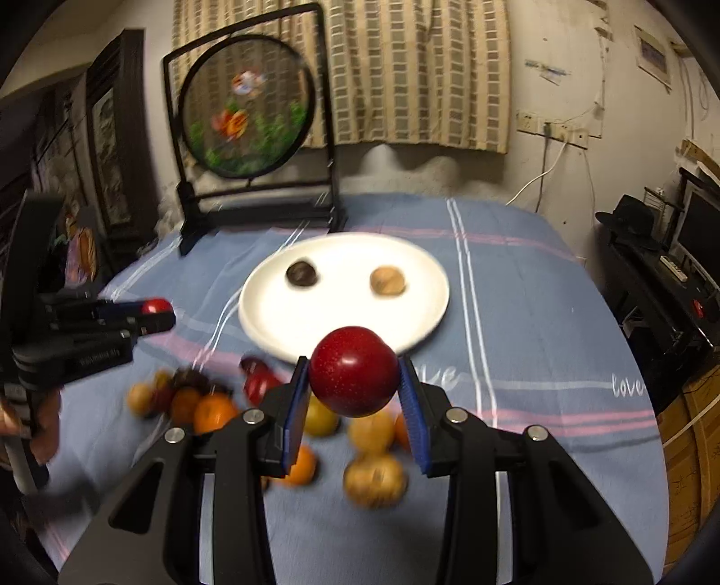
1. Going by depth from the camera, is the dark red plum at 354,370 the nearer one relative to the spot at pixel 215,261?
Yes.
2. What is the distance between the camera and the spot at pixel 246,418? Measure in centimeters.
7.1 centimeters.
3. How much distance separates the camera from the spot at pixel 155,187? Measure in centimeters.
126.9 centimeters.
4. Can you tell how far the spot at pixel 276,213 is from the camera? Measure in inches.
20.3 inches.
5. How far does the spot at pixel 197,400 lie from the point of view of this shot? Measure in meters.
0.217 meters.
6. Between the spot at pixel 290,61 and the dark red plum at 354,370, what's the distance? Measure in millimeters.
491 millimeters.
